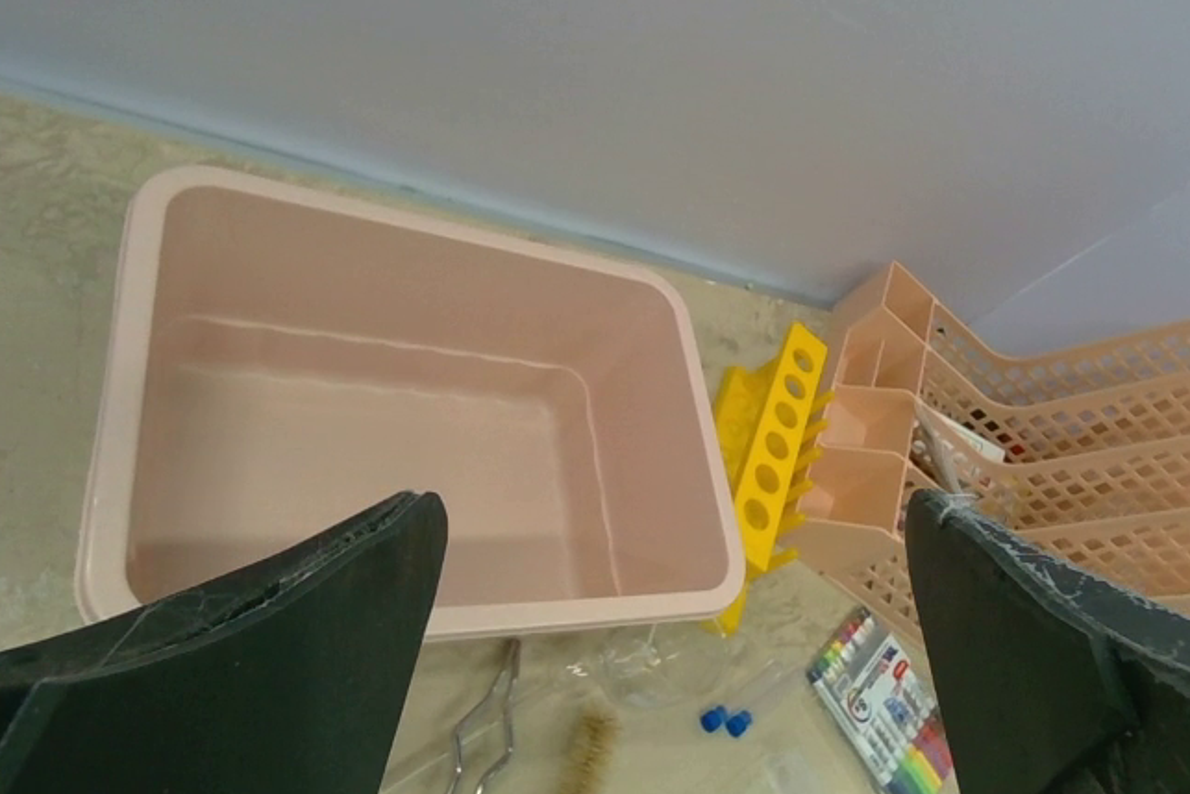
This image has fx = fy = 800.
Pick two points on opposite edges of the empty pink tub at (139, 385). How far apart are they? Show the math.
Real size ~ 28.8 cm
Edge pixels: (102, 390), (715, 426)
Size in the image = sqrt((715 - 102)**2 + (426 - 390)**2) = 614 px
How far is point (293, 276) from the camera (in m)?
0.41
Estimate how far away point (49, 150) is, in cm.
46.0
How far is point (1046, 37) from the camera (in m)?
0.62
